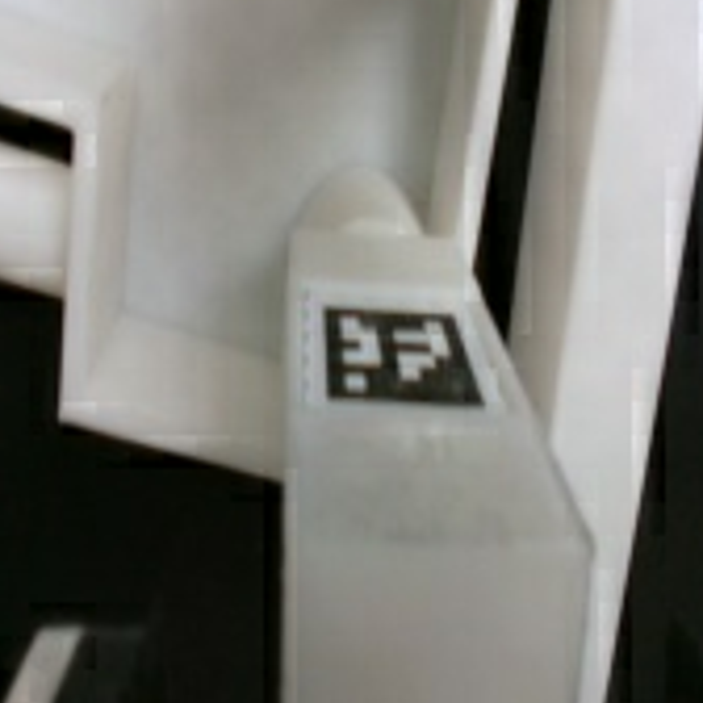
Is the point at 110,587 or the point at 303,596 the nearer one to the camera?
the point at 303,596

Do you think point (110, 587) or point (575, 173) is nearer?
point (575, 173)

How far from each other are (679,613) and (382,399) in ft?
0.424

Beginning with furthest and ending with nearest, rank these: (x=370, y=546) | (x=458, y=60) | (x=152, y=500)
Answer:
(x=152, y=500), (x=458, y=60), (x=370, y=546)

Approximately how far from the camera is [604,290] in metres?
0.118

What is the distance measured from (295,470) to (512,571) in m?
0.023

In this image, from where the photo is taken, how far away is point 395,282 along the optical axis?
107 millimetres

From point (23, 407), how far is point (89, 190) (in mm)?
50

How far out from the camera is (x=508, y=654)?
0.065 meters

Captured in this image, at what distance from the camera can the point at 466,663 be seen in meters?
0.064

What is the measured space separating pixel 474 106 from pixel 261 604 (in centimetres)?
8.7

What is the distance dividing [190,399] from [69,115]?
3.7 cm

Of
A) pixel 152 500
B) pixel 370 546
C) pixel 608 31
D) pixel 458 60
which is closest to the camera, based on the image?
pixel 370 546

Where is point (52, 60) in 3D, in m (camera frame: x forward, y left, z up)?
(0.123, 0.055, 0.030)

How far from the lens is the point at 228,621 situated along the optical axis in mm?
164

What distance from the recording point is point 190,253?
0.471 feet

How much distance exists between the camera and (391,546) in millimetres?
62

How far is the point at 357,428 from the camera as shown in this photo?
7.6 cm

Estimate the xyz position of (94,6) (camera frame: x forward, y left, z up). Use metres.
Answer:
(0.132, 0.051, 0.038)

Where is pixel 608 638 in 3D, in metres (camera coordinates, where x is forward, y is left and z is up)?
(0.133, -0.052, -0.033)

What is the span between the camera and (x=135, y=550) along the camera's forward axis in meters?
0.158

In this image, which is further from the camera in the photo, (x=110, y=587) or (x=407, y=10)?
(x=110, y=587)

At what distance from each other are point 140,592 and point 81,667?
86 mm
